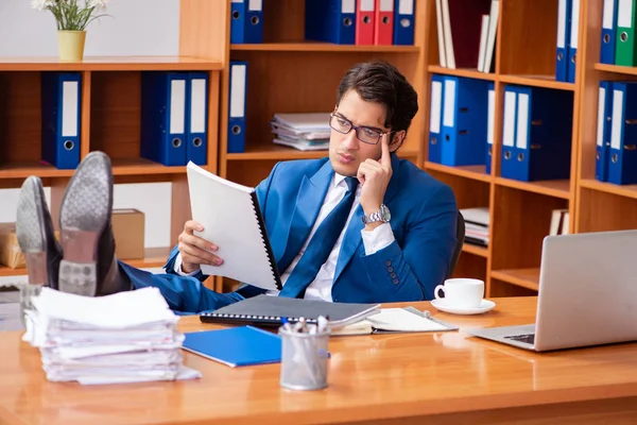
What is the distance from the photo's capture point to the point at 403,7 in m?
6.35

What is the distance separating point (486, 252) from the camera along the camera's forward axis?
6.16 meters

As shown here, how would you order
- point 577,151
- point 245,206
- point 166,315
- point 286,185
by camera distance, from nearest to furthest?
point 166,315, point 245,206, point 286,185, point 577,151

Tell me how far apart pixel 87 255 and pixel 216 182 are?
772 mm

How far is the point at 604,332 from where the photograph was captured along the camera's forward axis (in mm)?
3122

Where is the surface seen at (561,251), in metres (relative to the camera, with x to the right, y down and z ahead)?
(0.45, 0.07, 2.93)

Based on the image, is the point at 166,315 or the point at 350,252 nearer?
the point at 166,315

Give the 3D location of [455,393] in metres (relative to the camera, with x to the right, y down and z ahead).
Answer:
(0.23, 0.30, 2.63)

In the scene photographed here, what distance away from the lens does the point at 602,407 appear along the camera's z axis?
285 centimetres

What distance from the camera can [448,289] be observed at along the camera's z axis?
11.5 feet

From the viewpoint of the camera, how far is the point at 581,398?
2.75 m

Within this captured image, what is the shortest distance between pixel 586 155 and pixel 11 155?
6.79 feet

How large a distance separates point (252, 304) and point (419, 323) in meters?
0.35

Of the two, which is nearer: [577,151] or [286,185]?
[286,185]

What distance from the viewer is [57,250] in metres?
2.88

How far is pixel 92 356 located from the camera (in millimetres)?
2588

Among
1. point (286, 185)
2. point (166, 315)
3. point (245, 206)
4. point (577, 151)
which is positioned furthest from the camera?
point (577, 151)

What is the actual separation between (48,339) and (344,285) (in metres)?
1.50

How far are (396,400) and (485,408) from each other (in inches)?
6.9

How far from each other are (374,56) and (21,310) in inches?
151

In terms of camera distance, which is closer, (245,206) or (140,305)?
(140,305)

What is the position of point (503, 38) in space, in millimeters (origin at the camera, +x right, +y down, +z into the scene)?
(691, -648, 5934)

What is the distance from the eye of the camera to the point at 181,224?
620cm
